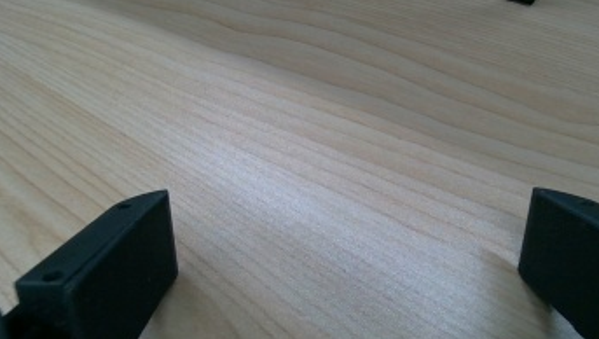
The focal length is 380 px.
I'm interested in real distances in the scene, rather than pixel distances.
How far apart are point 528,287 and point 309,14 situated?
16.1 cm

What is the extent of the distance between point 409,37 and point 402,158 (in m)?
0.080

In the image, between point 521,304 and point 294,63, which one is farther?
point 294,63

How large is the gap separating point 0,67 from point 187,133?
0.103 metres

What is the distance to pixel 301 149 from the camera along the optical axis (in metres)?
0.140

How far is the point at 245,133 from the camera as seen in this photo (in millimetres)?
146

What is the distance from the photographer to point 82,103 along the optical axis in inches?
6.29

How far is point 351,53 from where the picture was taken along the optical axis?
0.178 meters

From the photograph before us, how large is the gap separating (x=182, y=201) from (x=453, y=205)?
9.0cm

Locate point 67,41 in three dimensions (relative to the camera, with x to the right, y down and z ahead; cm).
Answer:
(-11.3, -6.3, 18.9)

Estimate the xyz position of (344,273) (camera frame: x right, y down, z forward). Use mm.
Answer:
(13, 30, 110)

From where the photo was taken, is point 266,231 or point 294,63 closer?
point 266,231

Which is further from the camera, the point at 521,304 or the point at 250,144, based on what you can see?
the point at 250,144

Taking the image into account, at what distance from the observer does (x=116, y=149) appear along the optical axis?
0.471ft

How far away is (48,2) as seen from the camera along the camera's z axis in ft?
0.700

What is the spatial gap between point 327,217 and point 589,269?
69 millimetres

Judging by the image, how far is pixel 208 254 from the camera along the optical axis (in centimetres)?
11.5

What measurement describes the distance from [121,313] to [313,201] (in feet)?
0.228

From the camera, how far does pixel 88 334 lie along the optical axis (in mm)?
58

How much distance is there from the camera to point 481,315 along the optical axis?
0.334 feet

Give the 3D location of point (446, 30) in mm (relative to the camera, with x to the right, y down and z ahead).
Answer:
(74, -70, 189)
